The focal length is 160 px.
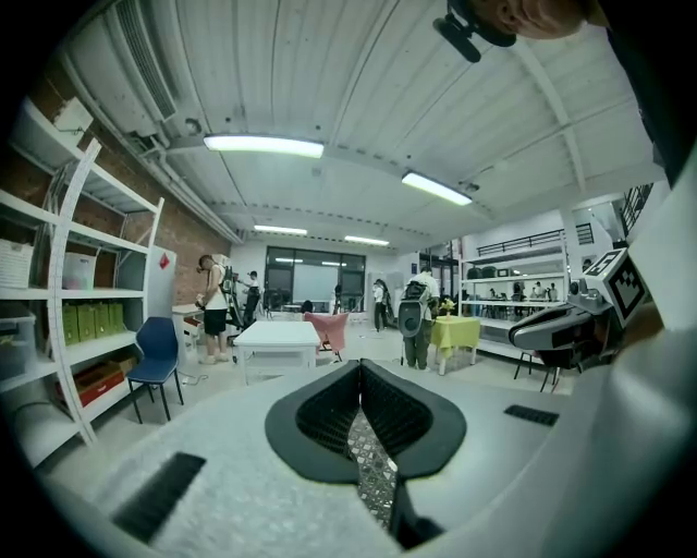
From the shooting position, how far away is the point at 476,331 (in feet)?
7.250

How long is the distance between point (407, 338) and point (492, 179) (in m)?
2.739

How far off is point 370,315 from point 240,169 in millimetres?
5117

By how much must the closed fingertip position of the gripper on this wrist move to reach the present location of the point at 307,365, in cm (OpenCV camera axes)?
(-36.9, 59.7, 102.5)

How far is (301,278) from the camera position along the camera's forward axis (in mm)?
5083

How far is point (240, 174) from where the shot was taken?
6.684 feet

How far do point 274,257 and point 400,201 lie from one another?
12.932 feet

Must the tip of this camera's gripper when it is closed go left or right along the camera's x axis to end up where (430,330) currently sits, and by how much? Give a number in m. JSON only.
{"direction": "right", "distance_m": 1.003}

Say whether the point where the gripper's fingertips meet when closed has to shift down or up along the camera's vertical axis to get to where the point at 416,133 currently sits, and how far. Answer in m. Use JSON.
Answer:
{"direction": "up", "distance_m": 1.676}

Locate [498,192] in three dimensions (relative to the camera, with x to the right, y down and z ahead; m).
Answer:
(2.444, -1.497, 2.106)

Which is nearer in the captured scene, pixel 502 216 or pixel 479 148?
pixel 479 148

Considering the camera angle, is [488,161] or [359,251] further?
[359,251]

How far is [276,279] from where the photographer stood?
4871mm

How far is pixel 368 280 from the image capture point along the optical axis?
18.151 feet

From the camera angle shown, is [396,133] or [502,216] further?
[502,216]

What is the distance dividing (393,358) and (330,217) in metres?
3.189

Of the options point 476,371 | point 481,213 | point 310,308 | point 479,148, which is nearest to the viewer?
point 479,148

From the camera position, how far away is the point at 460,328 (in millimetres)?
2078

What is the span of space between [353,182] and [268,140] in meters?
1.511

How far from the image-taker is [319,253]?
17.120 ft

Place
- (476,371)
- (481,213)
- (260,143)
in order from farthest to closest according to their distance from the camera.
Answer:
(481,213) → (476,371) → (260,143)

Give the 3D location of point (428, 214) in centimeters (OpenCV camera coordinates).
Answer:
(156.2, -140.3, 323.9)

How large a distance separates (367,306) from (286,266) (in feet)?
9.746

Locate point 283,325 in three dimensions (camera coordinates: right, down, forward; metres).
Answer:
(-0.720, 0.460, 1.545)

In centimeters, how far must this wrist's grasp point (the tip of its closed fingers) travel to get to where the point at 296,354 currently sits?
143.2

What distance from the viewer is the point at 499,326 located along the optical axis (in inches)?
86.35

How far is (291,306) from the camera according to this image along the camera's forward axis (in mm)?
5017
